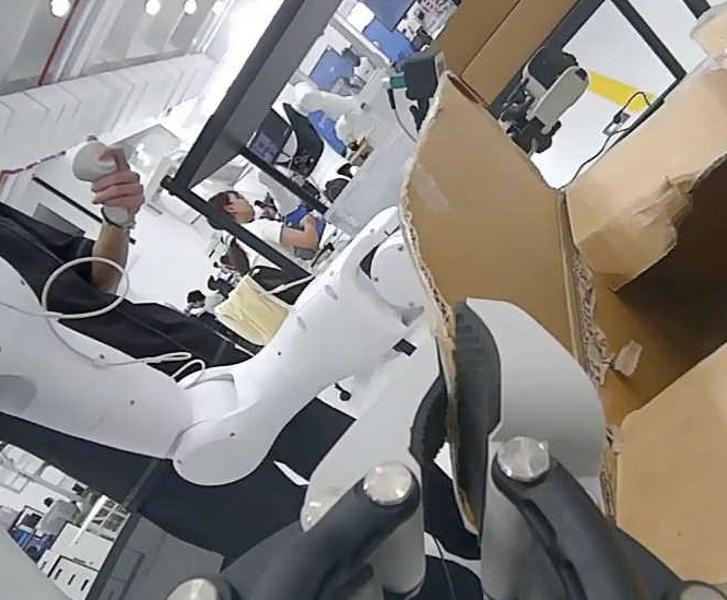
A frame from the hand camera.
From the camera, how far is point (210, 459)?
I'd say 56.5cm.
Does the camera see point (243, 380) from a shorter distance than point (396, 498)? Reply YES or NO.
NO
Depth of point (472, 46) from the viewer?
Estimated at 76.6cm.
